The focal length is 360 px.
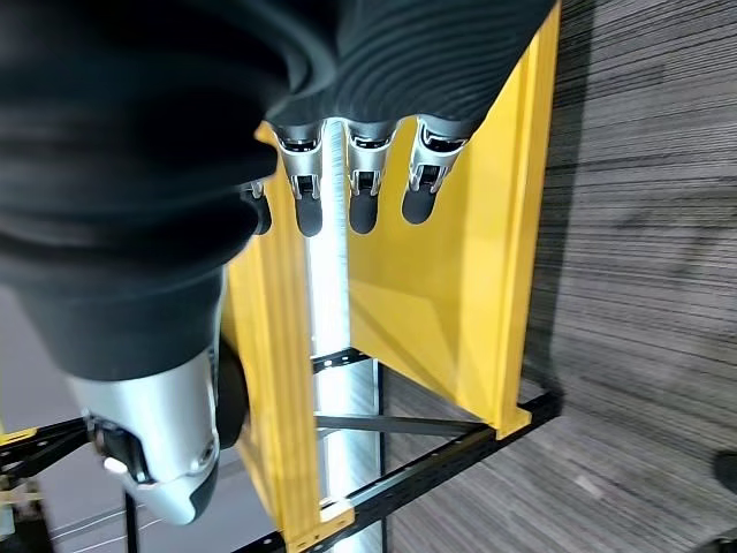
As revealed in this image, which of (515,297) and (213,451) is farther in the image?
(515,297)

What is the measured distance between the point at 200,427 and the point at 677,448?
0.630 metres

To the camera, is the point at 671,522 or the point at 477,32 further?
the point at 671,522

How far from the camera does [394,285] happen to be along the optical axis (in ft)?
2.248

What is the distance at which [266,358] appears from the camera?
28.5cm

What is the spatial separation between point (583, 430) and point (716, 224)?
1.129 ft

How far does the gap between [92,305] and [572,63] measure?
2.103ft

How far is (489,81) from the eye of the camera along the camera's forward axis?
0.080 m

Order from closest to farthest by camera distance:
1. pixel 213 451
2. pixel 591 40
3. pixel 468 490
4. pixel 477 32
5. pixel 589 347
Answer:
pixel 477 32 → pixel 213 451 → pixel 591 40 → pixel 589 347 → pixel 468 490

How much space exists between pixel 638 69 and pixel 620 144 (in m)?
0.085

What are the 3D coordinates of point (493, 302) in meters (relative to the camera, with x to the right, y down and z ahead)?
(0.191, 0.011, 0.487)

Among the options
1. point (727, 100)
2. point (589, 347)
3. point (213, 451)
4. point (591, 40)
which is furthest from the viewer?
point (589, 347)

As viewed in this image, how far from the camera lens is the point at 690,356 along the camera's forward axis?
447 millimetres

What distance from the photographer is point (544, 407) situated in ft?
1.881

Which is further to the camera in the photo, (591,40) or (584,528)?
(584,528)

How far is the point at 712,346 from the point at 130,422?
23.30 inches

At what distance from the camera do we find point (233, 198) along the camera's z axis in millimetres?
61

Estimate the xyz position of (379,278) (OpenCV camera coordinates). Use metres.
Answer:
(0.058, -0.032, 0.731)

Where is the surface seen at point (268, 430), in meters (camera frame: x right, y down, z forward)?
(-0.068, 0.113, 0.303)

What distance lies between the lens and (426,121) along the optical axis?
0.102 meters

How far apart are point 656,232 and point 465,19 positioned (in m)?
0.533

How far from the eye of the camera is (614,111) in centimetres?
46.5

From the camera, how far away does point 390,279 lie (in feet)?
2.280
